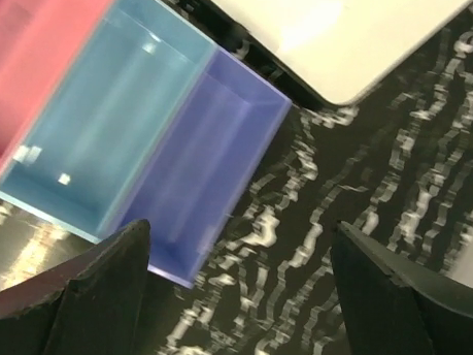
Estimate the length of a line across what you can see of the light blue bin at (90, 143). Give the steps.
Physical size ≈ 16.7 cm
Opposite edges: (43, 218), (178, 15)
Apparent size = sqrt((178 - 43)^2 + (218 - 15)^2) = 244 px
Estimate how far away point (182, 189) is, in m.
0.368
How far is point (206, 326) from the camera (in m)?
0.395
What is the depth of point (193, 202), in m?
0.372
